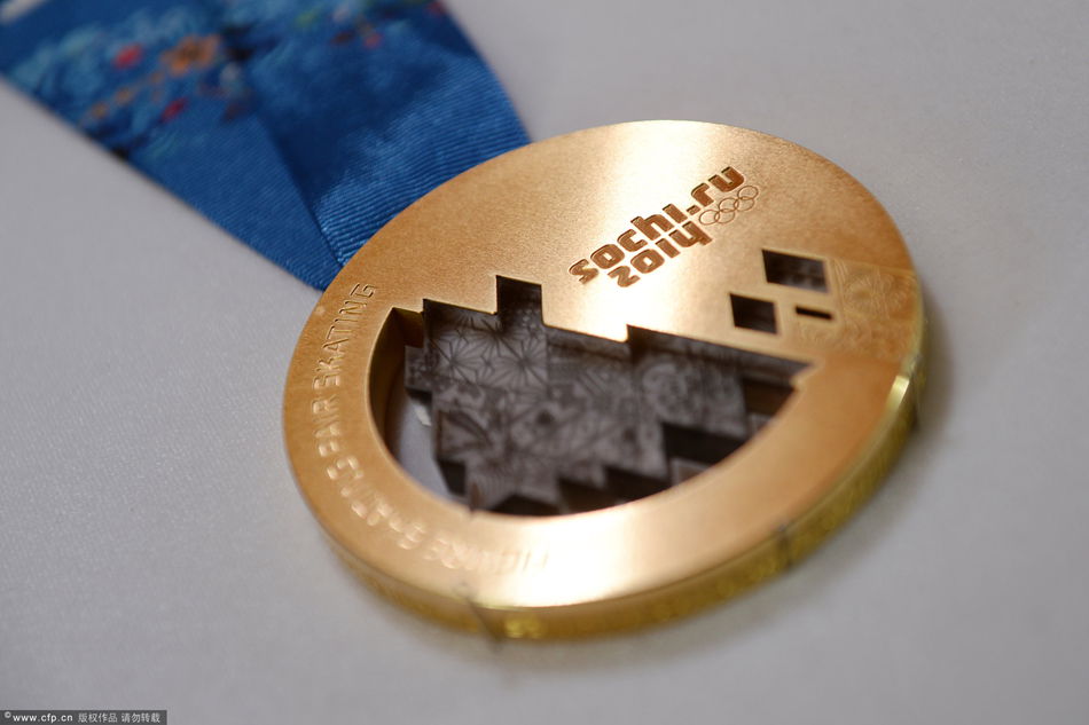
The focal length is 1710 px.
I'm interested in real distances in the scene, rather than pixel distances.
Euclidean distance pixel x=761, y=56 to pixel x=229, y=621: 143 millimetres
the gold medal at x=610, y=378 observed depth: 264 millimetres
pixel x=862, y=100 camera range: 302 millimetres
which nearer pixel x=761, y=56 or pixel x=814, y=299: Pixel x=814, y=299
depth of pixel x=229, y=621: 261 millimetres
